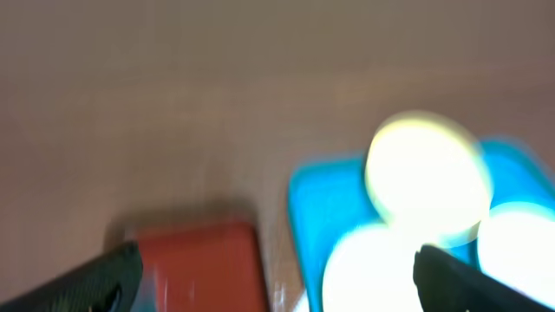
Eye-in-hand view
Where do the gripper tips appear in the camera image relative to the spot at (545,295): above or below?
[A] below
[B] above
B
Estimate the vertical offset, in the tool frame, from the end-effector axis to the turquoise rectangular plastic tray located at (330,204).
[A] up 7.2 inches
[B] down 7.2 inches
B
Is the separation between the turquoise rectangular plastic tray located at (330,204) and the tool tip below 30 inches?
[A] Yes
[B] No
A
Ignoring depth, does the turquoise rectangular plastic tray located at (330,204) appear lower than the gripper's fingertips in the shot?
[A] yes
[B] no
B
